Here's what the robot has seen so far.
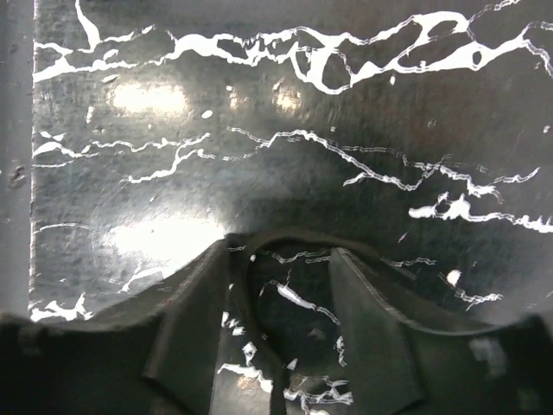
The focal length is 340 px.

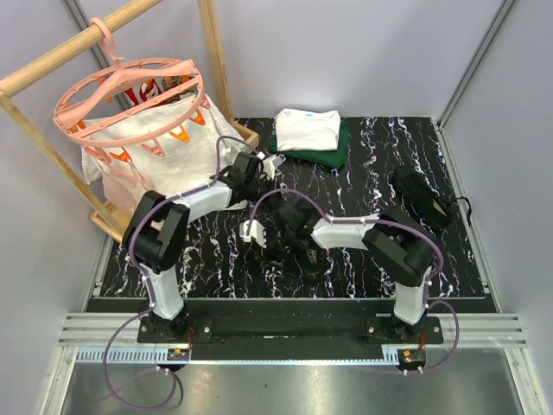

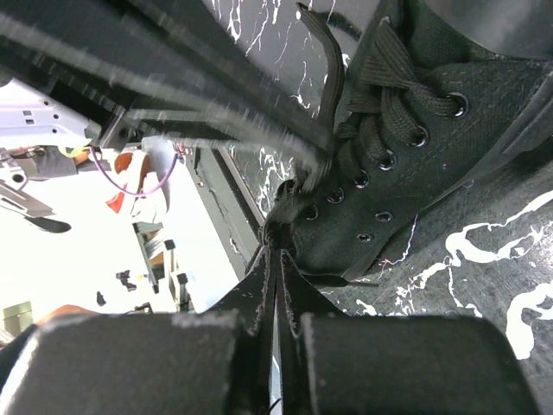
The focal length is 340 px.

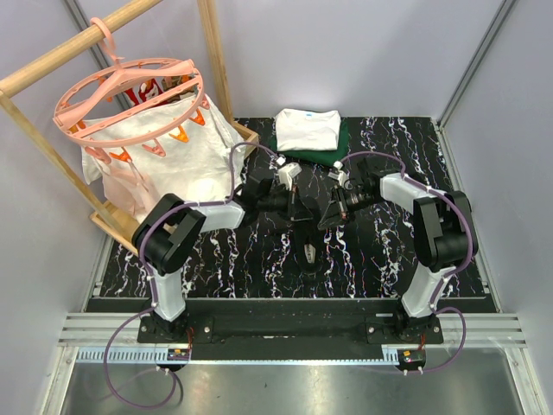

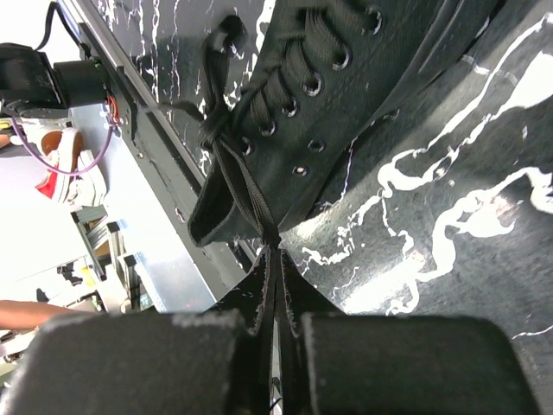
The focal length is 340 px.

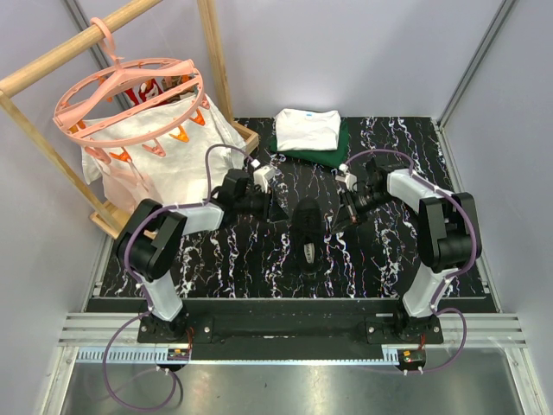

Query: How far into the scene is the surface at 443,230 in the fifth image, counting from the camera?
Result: About 17.2 centimeters.
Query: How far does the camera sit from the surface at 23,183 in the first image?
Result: About 15.8 centimeters.
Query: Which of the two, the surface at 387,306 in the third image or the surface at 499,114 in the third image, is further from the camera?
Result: The surface at 387,306 in the third image.
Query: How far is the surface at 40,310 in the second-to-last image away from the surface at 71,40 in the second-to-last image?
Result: About 74.5 centimeters.
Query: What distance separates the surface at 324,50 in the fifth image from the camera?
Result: About 12.7 centimeters.
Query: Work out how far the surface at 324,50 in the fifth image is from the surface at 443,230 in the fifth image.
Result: About 10.7 centimeters.
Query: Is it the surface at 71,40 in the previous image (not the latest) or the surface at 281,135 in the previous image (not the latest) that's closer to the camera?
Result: The surface at 281,135 in the previous image (not the latest).
